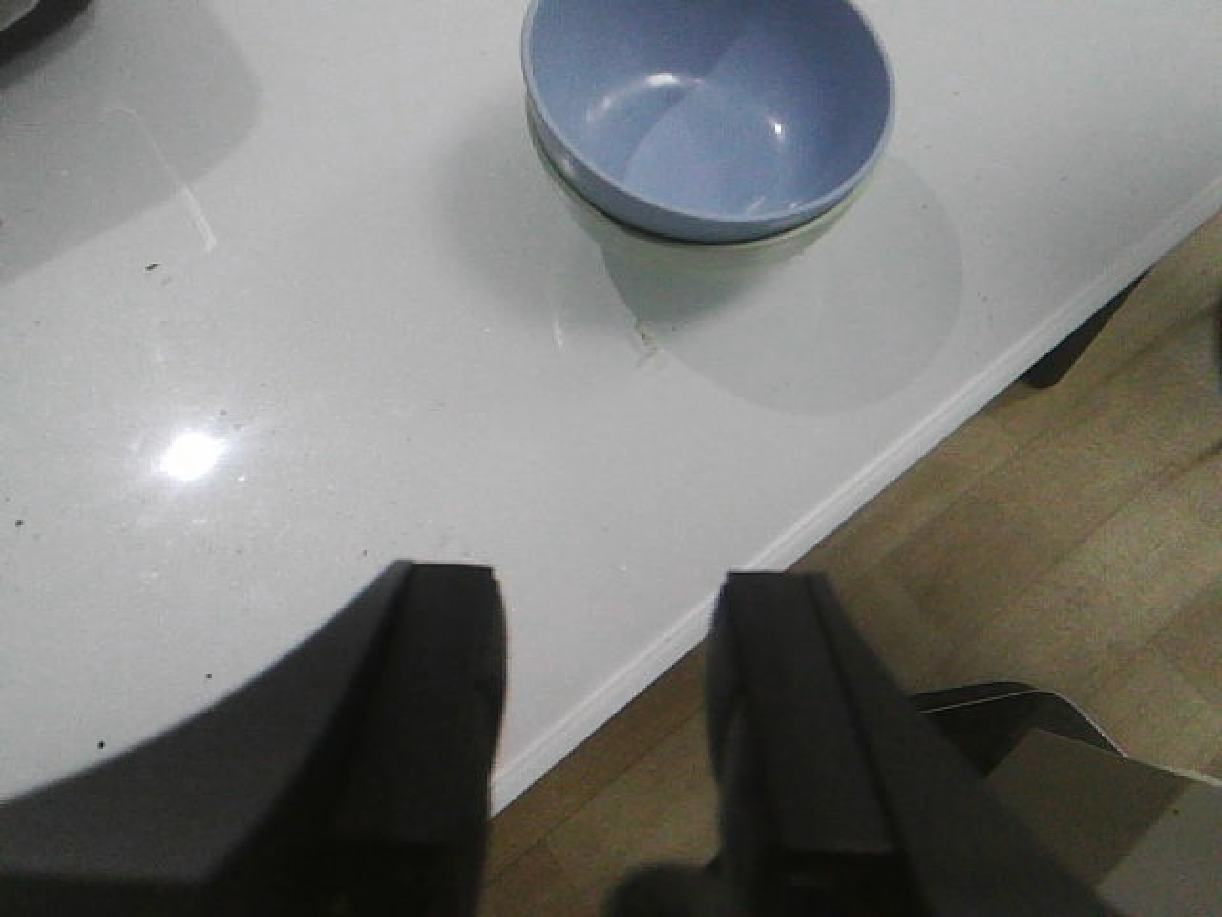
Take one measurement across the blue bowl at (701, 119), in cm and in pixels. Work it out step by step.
True size ≈ 12.5 cm
Edges: (533, 121), (890, 121)
Size in pixels = 890 - 533 = 357 px
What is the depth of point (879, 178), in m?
0.402
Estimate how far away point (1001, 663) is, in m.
1.098
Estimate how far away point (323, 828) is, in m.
0.075
